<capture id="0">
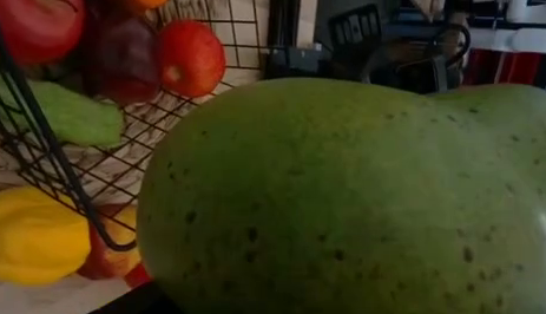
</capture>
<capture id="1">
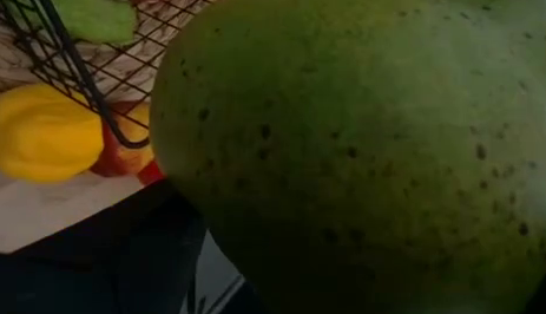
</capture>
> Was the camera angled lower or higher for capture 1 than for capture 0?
lower
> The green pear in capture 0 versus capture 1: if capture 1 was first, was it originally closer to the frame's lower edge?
no
